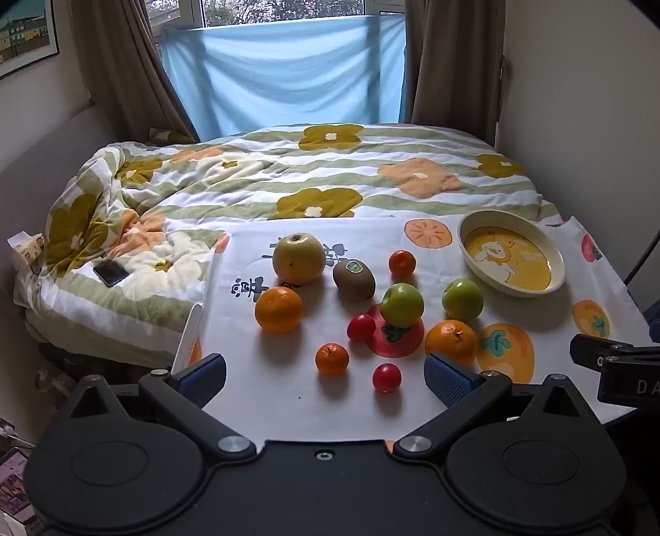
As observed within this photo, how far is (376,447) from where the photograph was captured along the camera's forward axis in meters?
0.062

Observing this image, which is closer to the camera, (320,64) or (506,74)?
(506,74)

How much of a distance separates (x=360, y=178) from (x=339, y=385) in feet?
2.621

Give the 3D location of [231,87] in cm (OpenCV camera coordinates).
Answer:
(-51.3, -109.0, 137.5)

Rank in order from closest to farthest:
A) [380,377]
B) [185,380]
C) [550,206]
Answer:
1. [185,380]
2. [380,377]
3. [550,206]

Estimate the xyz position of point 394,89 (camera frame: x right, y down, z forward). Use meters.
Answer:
(0.388, -1.096, 1.436)

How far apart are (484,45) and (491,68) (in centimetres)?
13.5

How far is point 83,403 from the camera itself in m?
0.070

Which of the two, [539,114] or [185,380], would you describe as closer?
[185,380]

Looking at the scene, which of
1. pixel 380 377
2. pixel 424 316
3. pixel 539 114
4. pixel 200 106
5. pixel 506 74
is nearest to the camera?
pixel 380 377

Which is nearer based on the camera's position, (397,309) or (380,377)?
(380,377)

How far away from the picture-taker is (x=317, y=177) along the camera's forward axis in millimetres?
1002

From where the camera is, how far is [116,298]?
2.203 feet

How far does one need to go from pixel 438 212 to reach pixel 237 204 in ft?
2.055

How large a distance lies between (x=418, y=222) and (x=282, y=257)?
26.3 centimetres

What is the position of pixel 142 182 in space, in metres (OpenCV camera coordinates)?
(-0.723, -0.408, 1.013)

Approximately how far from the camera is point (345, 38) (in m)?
1.212

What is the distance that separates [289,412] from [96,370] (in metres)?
1.027

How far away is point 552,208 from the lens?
2.609 ft

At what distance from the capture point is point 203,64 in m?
1.250

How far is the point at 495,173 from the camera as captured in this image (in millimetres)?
993

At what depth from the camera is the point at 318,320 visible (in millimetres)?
391

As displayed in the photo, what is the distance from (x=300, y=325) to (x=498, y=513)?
35.6cm
